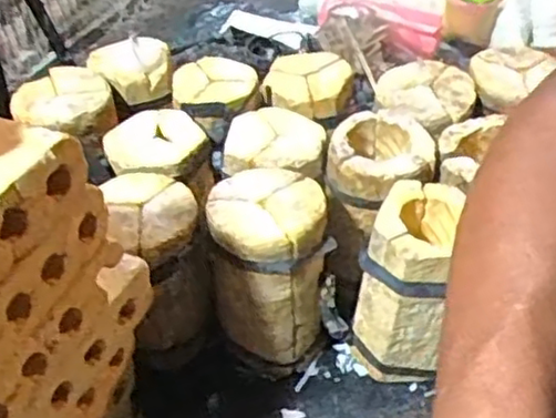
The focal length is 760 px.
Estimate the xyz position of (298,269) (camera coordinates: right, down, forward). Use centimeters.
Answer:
(1.6, 4.7, 57.7)

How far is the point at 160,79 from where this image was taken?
72.9 cm

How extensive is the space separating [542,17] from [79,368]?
0.77 metres

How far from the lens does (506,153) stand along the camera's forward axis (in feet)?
1.20

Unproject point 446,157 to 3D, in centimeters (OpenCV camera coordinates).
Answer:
(13.8, -4.1, 62.1)

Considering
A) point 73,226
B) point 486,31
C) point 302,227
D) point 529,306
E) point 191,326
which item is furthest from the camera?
point 486,31

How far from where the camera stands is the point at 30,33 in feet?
7.05

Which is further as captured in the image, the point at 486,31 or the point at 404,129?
the point at 486,31

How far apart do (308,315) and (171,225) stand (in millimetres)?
137

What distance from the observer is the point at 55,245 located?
16.67 inches

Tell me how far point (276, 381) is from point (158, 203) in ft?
0.62

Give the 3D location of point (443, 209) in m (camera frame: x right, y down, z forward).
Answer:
(0.130, 0.000, 0.597)

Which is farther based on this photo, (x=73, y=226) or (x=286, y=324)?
(x=286, y=324)

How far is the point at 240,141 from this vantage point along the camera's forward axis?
63.7cm

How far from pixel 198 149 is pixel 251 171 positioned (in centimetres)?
6.1

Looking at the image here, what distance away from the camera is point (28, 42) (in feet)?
7.13

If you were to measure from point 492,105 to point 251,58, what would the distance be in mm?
324

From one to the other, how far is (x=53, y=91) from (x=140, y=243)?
21.7 centimetres

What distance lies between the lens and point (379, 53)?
0.91 m

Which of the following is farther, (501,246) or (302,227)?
(302,227)

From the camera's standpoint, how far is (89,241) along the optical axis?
45.6cm

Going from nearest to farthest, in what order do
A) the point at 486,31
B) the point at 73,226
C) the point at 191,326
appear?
the point at 73,226, the point at 191,326, the point at 486,31

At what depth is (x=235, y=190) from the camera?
1.948ft
